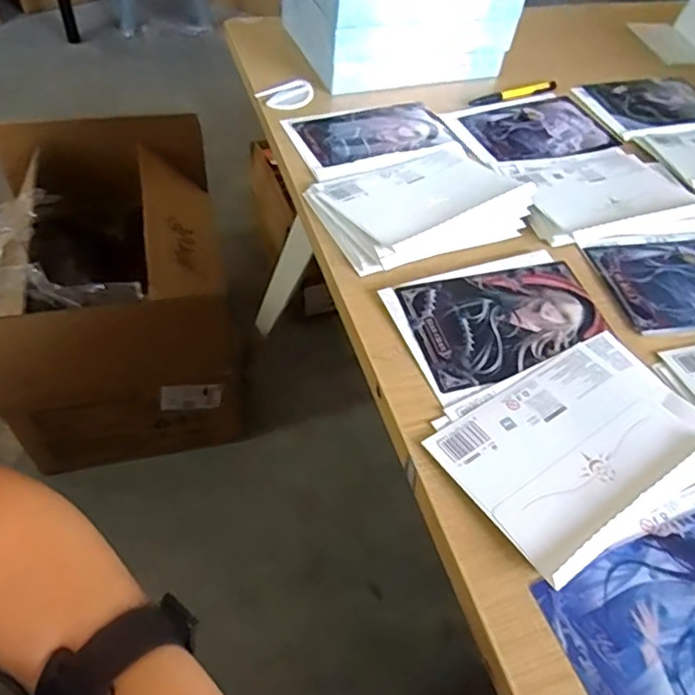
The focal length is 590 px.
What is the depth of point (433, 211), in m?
0.56
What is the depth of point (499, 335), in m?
0.50
